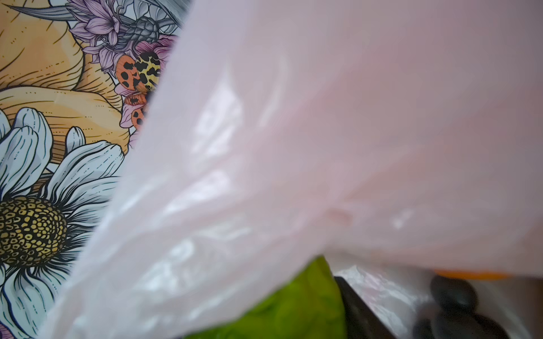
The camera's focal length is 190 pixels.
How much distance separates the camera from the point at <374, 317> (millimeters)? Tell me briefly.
In camera coordinates, the point at <374, 317> has a depth of 66 mm.

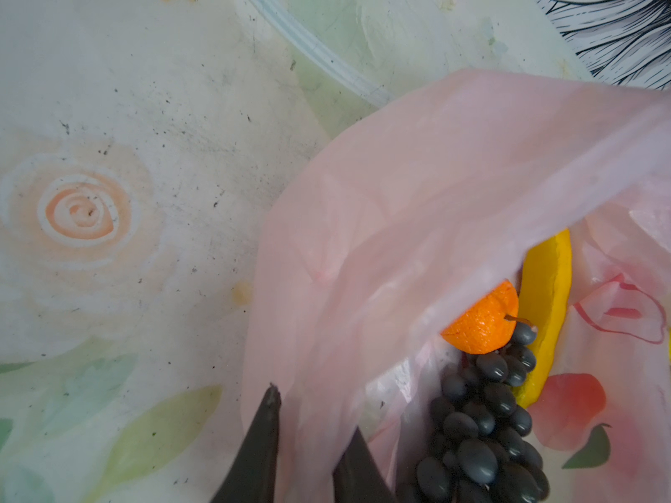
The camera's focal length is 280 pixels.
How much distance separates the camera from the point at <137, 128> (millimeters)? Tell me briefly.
In camera coordinates, the point at <137, 128> has a depth of 134 mm.

